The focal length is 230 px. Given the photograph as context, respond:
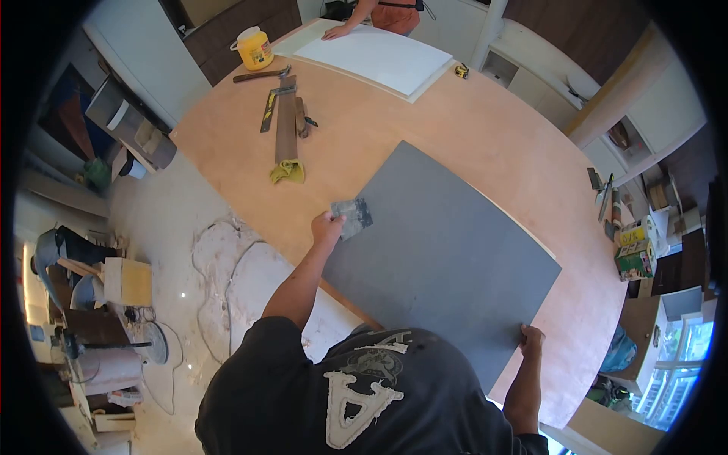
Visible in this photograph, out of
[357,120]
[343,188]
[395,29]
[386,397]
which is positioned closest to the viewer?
[386,397]

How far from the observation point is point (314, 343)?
1269 millimetres

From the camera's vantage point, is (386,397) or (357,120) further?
(357,120)

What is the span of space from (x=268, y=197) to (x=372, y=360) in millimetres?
614

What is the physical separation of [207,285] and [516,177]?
193.2 centimetres

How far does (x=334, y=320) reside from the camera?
1.383 meters

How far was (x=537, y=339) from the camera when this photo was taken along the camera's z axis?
1.616ft

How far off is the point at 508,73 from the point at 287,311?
262.6 centimetres

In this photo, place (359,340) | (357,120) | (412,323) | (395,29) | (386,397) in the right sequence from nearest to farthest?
(386,397)
(359,340)
(412,323)
(357,120)
(395,29)

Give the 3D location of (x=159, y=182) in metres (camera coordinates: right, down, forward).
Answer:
(-2.086, -0.517, 1.563)

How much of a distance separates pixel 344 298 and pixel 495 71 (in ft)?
8.564

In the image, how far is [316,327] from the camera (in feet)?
4.471

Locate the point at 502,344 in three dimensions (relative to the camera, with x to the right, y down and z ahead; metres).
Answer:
(0.411, 0.343, 0.579)

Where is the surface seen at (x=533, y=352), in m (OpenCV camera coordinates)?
(0.456, 0.329, 0.465)

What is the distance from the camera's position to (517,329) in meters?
0.584

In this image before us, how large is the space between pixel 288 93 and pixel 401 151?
0.571 meters

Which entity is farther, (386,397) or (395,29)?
(395,29)

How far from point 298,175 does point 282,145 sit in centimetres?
14.6

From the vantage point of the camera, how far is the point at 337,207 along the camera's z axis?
64.7 centimetres

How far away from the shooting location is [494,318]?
23.13 inches

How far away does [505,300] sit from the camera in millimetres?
600

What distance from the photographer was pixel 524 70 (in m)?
1.476

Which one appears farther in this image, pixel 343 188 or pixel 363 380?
pixel 343 188
